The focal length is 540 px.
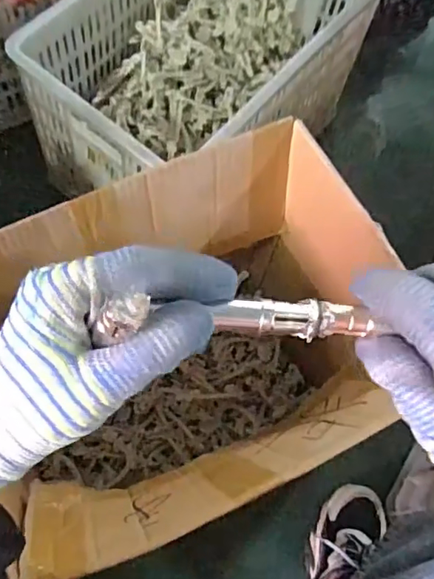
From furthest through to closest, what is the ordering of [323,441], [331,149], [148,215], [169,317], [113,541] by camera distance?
1. [331,149]
2. [148,215]
3. [323,441]
4. [113,541]
5. [169,317]

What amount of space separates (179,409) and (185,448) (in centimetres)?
5.6

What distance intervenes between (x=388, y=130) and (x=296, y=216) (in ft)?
1.78

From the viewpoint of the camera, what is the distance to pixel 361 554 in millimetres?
629

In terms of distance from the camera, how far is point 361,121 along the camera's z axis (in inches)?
41.69

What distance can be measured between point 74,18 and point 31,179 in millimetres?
344

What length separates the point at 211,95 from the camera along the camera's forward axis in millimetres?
869

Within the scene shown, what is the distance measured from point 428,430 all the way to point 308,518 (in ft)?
1.86

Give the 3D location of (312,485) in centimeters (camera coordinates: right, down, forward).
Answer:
(13.5, 28.8, 76.5)

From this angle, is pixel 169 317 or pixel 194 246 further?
pixel 194 246

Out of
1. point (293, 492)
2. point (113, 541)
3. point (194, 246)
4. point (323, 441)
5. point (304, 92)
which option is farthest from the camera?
point (304, 92)

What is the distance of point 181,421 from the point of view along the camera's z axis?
2.262ft

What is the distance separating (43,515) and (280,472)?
19.8 cm

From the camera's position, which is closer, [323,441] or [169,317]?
[169,317]

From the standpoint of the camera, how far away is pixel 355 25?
86.8cm

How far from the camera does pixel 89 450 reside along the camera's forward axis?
2.128ft

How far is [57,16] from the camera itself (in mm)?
731

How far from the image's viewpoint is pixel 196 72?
33.65 inches

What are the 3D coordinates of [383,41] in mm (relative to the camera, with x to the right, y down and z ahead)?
(290, -432, 1086)

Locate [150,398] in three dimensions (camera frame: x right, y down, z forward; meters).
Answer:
(-0.093, 0.152, 0.714)

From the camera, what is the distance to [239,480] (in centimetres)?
41.8

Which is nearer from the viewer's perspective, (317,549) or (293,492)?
(317,549)

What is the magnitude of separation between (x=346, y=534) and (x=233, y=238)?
39.9 cm
